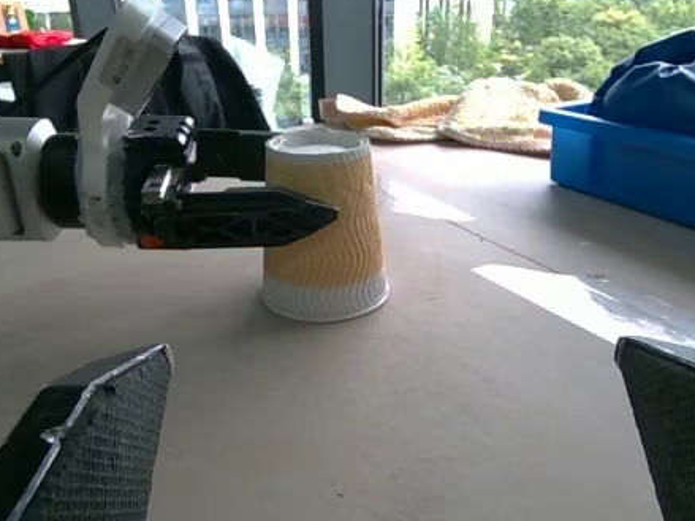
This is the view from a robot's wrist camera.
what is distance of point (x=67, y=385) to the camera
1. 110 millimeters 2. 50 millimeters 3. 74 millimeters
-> 3. 74 millimeters
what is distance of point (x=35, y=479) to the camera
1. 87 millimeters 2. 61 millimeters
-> 2. 61 millimeters
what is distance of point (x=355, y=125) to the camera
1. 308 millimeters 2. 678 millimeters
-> 2. 678 millimeters
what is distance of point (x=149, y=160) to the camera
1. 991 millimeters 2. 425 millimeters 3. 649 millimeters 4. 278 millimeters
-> 4. 278 millimeters
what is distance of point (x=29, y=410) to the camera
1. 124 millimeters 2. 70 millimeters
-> 2. 70 millimeters
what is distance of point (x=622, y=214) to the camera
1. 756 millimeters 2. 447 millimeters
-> 2. 447 millimeters
